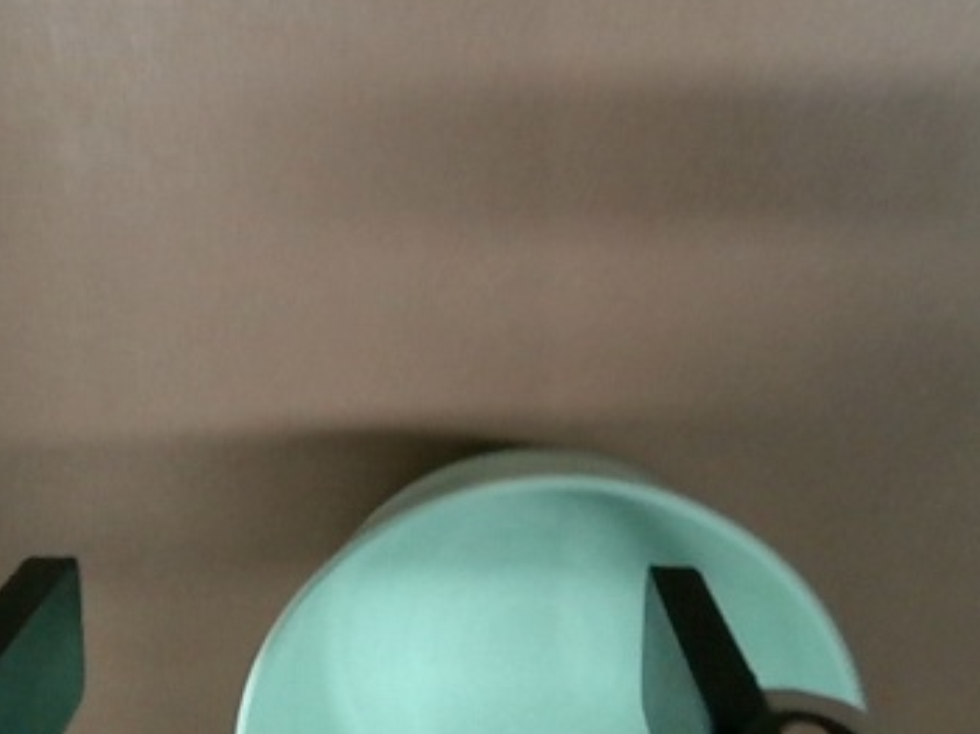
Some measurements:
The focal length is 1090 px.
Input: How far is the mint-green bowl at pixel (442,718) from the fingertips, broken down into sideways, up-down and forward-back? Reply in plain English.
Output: Should be 1 cm to the right, 6 cm down and 8 cm forward.
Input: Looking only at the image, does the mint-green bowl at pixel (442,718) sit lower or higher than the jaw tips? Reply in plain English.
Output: The mint-green bowl at pixel (442,718) is lower in the image.
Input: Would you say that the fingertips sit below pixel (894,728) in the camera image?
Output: No.
